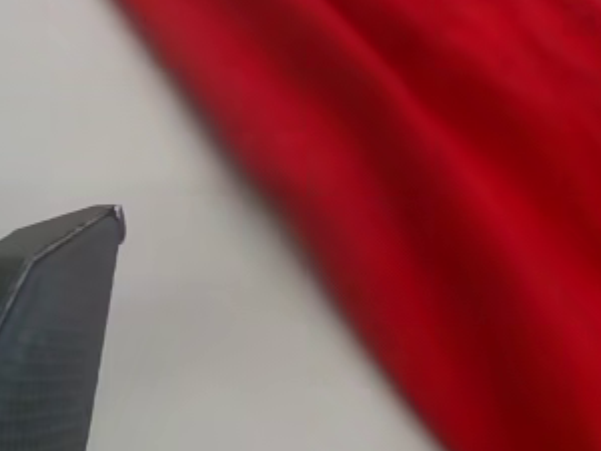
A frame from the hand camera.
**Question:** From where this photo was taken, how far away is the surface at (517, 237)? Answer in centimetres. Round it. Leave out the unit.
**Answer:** 15

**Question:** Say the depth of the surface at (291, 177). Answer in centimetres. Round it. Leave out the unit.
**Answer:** 14

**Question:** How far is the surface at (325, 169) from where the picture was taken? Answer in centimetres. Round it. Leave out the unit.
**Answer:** 14

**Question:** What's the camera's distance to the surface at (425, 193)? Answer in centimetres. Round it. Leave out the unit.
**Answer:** 15

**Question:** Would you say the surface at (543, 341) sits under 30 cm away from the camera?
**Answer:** Yes.

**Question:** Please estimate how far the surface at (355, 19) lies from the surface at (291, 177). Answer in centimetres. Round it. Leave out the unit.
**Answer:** 4

